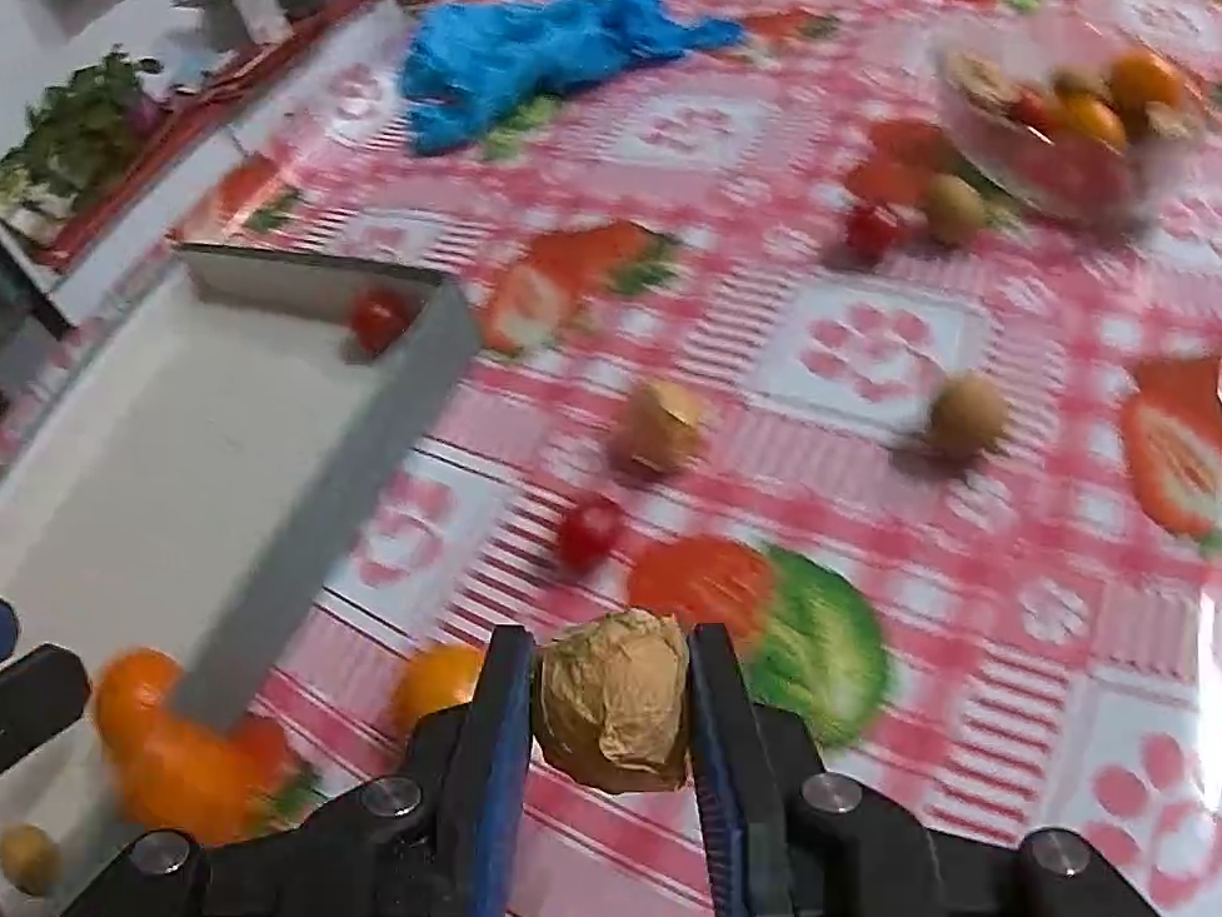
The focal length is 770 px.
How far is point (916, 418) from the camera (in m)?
0.23
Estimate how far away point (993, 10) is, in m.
0.38
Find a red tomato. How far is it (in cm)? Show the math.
Position in the image: (593, 526)
Opposite edges: (560, 560), (615, 506)
Size in pixels = sqrt((615 - 560)**2 + (560 - 506)**2) = 77 px
True size ~ 2.2 cm
Distance from the camera = focal length * true size / size in pixels = 770 * 2.2 / 77 = 22.0 cm
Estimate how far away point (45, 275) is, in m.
1.21
